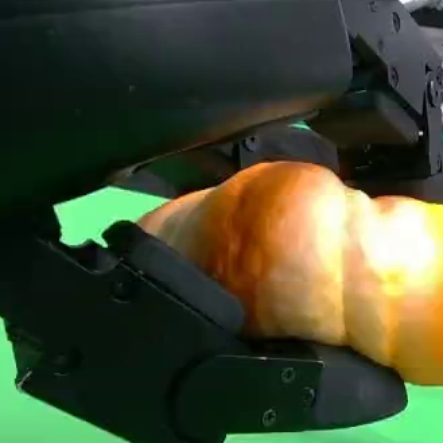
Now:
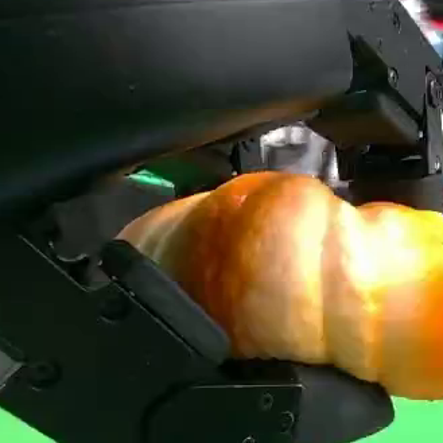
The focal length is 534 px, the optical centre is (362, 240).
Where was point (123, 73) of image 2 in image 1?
on the gripper
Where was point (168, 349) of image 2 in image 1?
on the gripper
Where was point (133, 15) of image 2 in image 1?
on the gripper
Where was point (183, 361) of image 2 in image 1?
on the gripper
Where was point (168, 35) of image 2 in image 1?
on the gripper
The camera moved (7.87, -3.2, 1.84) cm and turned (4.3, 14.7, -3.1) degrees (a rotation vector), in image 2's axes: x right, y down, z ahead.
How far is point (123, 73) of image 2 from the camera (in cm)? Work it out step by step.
Same point in image 1: it moves with the camera, so can't triangulate
Depth by eye ≈ 6.1 cm
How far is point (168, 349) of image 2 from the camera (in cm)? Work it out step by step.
Same point in image 1: it moves with the camera, so can't triangulate
Depth by eye ≈ 7.9 cm
